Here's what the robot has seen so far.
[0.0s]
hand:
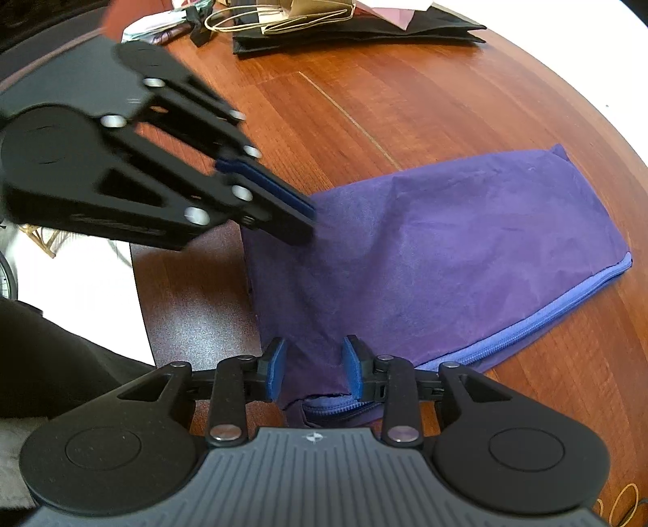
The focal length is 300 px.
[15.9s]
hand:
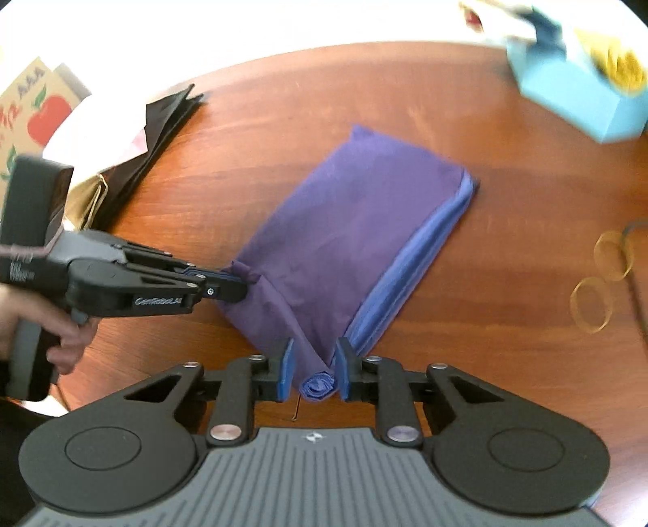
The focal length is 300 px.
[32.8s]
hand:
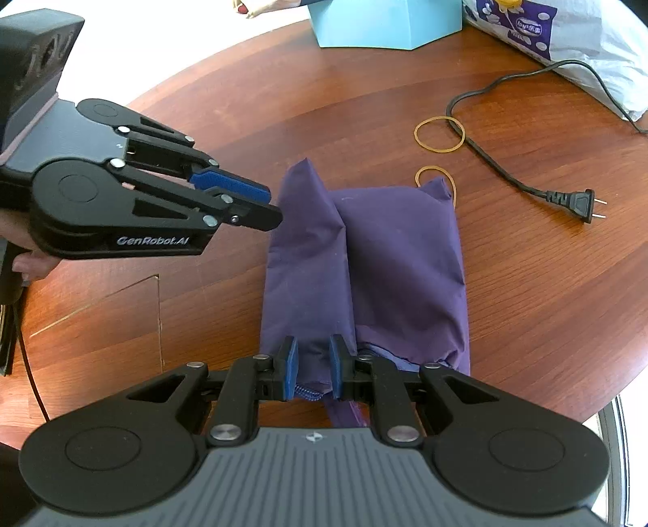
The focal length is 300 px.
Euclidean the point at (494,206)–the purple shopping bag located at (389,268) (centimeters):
8.7
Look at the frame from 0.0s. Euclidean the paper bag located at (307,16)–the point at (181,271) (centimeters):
35.2
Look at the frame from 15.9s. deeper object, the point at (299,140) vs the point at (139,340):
point at (299,140)
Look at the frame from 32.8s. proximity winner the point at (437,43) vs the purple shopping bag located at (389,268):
purple shopping bag located at (389,268)
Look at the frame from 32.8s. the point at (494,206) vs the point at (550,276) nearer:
point at (550,276)
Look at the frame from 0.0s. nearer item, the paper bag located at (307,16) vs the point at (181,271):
point at (181,271)
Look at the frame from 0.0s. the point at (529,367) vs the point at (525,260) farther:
point at (525,260)
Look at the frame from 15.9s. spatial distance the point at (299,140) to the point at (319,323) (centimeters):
22.3
